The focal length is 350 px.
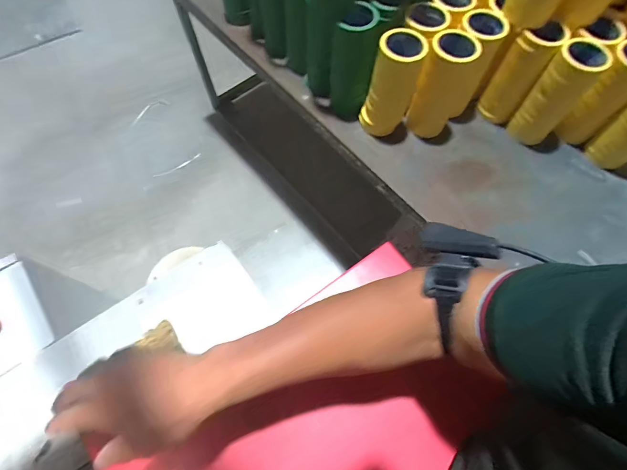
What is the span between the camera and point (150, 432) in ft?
0.968

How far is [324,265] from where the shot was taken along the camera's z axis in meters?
1.544

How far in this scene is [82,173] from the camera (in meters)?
1.730

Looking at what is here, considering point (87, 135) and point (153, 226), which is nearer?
point (153, 226)

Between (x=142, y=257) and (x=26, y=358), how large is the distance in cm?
89.1

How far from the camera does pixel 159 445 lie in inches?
11.66

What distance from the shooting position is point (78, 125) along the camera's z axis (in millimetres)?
1905

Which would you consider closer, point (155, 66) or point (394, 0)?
point (394, 0)

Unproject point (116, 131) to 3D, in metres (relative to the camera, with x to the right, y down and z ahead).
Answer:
(-1.017, -0.533, 1.829)

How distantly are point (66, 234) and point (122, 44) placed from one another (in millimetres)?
1128

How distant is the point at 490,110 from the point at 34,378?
3.652ft

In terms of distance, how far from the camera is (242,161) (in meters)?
1.746

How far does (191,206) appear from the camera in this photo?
1605mm

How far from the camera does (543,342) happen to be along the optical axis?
216 millimetres

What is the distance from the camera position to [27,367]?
58.4 cm

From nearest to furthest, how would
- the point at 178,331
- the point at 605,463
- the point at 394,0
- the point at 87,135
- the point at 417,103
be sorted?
the point at 605,463
the point at 178,331
the point at 394,0
the point at 417,103
the point at 87,135

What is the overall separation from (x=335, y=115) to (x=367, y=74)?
172 millimetres

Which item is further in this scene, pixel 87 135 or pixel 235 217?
pixel 87 135

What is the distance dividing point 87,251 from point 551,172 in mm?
1686

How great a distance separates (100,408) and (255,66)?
1.032 metres

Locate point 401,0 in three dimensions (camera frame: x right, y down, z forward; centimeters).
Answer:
(19.4, -51.8, 78.4)

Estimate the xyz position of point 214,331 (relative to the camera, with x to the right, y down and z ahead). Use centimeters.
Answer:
(-17.1, 16.6, 61.1)

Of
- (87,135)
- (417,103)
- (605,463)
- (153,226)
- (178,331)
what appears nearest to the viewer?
(605,463)
